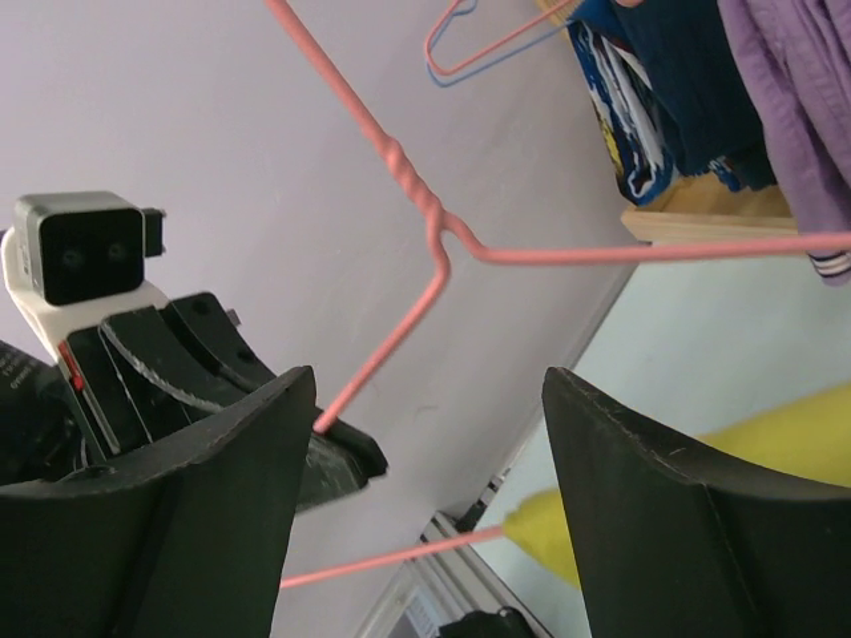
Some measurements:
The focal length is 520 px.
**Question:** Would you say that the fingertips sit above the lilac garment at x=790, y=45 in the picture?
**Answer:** No.

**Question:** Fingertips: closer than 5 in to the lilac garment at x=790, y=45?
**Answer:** No.

